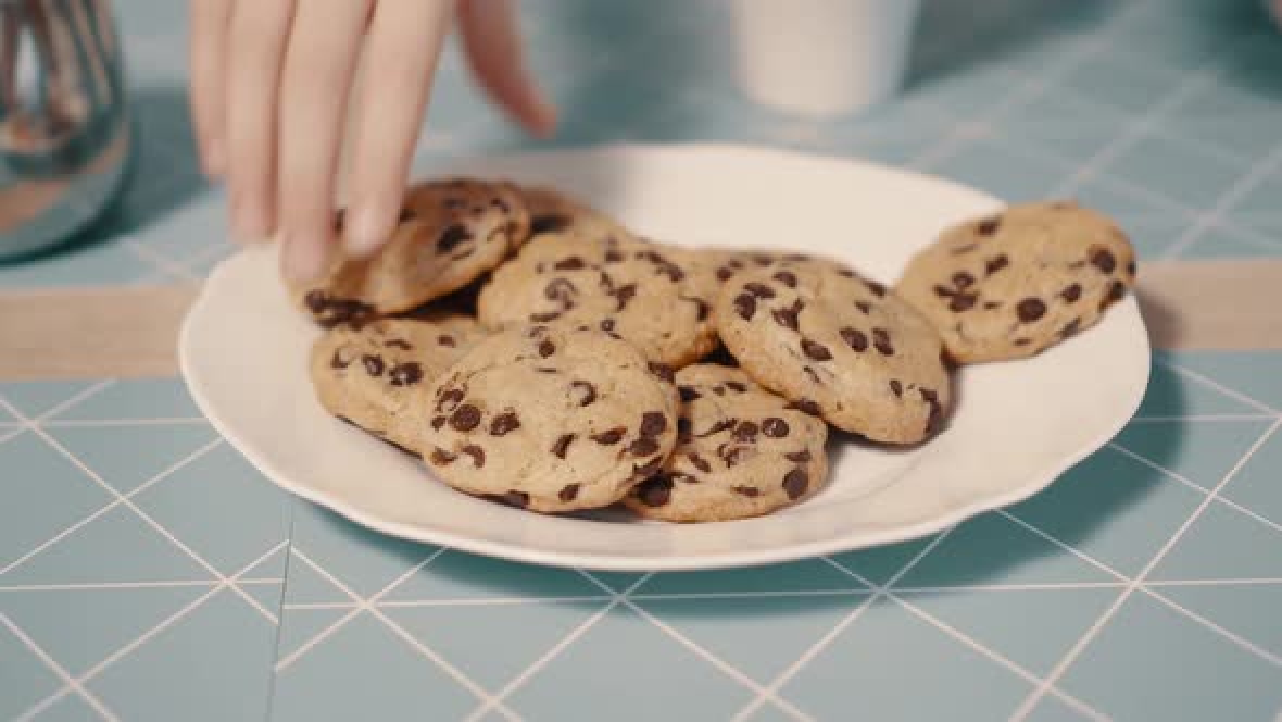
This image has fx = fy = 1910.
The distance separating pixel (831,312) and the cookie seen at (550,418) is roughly 9.3 cm.
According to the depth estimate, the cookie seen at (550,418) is 49.0 cm from the camera.
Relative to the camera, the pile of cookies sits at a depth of 54.0 cm.
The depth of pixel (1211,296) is 63.0 cm.
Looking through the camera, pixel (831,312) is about 53.5 cm away.
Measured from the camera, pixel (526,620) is 49.6 cm away.
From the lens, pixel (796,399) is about 51.9 cm away.
